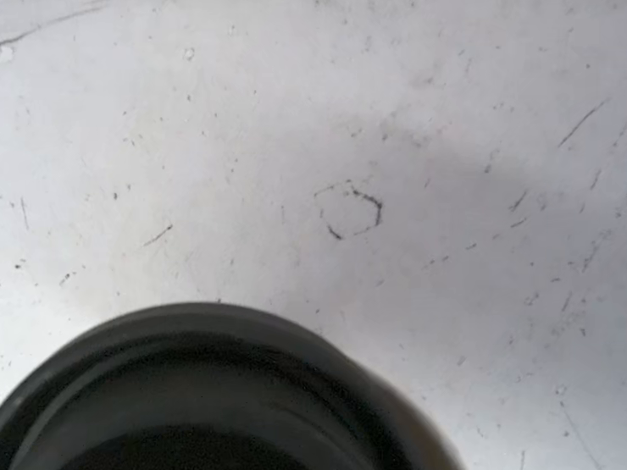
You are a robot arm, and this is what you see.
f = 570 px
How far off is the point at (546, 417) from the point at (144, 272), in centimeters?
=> I get 15.4 cm.
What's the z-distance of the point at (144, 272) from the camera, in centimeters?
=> It's about 21.3 cm away.
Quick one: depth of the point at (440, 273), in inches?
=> Looks like 8.8 in.
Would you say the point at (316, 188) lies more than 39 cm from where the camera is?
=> no
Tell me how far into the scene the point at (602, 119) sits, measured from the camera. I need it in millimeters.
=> I'd estimate 236 mm.
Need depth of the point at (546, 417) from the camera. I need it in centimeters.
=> Maybe 22.2 cm.
